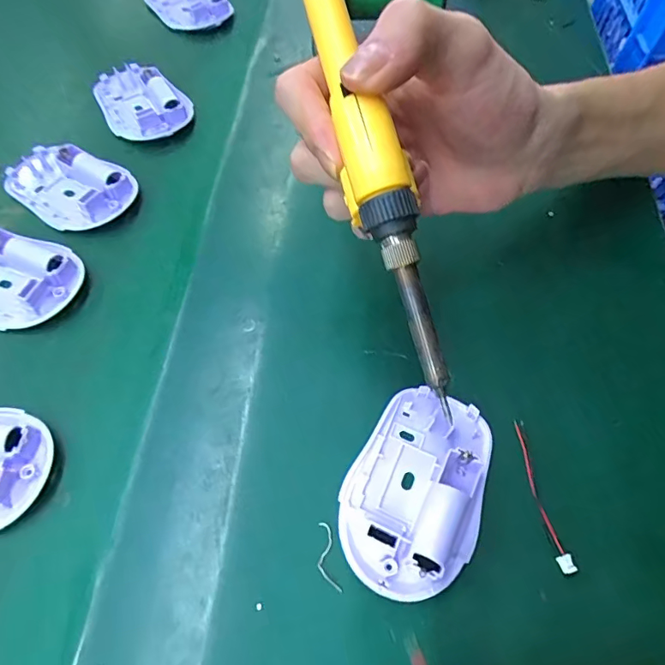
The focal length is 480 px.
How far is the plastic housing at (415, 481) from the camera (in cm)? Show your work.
Edge pixels: (415, 387), (415, 603)
Real span ~ 10.0 cm
Apparent span = 603 - 387 = 216 px
Depth = focal length * real span / apparent span = 480 * 10.0 / 216 = 22.2 cm
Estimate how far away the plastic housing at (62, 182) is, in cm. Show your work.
Edge pixels: (6, 167), (118, 218)
Real span ~ 8.0 cm
Apparent span = sqrt((118 - 6)**2 + (218 - 167)**2) = 123 px
Depth = focal length * real span / apparent span = 480 * 8.0 / 123 = 31.2 cm
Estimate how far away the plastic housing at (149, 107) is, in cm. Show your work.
Edge pixels: (96, 102), (192, 102)
Real span ~ 7.3 cm
Apparent span = 192 - 96 = 96 px
Depth = focal length * real span / apparent span = 480 * 7.3 / 96 = 36.5 cm
